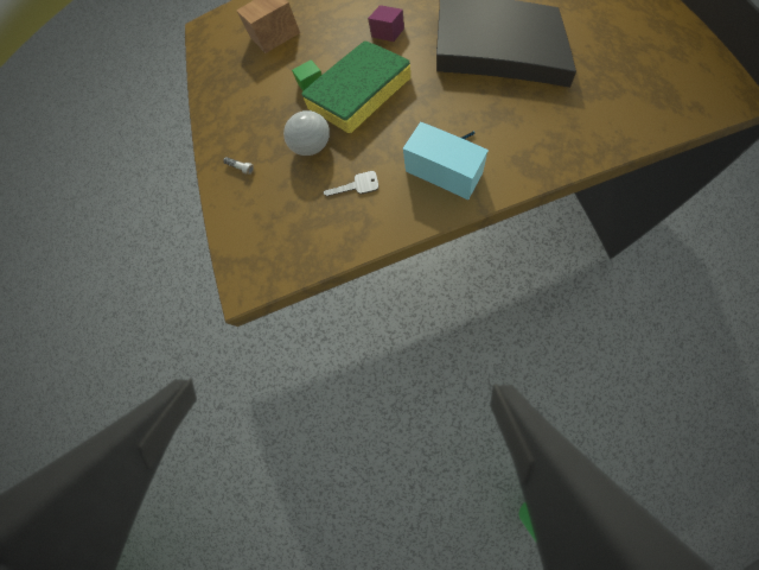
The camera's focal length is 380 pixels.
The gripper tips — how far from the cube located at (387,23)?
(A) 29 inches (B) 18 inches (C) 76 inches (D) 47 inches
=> (B)
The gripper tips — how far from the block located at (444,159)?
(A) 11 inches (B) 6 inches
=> (A)
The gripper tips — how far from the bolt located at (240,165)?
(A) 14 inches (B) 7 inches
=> (A)
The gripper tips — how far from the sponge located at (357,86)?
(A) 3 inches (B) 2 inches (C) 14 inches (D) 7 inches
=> (C)
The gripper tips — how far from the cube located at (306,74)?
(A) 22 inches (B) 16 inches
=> (B)
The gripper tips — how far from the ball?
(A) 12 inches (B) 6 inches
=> (A)
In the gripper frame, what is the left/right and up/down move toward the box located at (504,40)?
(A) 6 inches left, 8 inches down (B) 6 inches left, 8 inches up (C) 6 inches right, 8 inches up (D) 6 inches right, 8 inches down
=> (C)
